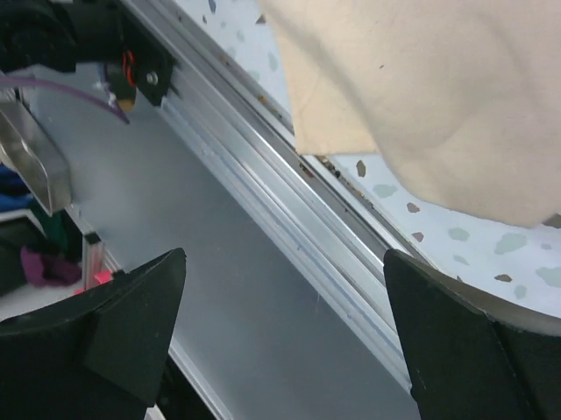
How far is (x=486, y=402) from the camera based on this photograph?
0.07m

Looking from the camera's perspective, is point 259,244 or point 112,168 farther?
point 112,168

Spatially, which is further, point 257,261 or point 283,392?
point 283,392

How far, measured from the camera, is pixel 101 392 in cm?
8.2

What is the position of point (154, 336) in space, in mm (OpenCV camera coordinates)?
(-44, 41, 115)

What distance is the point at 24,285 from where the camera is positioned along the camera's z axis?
1.91 m

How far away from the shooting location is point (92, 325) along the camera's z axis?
0.258 ft

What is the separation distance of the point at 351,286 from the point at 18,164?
881 millimetres

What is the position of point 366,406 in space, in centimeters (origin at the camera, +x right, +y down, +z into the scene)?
(8.9, 21.3, 38.1)

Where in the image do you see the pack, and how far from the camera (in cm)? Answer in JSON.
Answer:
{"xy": [421, 87], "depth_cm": 16.7}

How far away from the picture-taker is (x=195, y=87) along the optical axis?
1.227 ft

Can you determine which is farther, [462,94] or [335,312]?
[335,312]

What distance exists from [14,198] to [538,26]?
2.26 metres

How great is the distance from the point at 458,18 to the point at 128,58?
0.39m

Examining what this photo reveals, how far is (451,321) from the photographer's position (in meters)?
0.09

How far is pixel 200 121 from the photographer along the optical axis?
0.39m

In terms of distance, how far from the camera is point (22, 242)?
202.6cm

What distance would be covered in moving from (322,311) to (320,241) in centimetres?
8.7
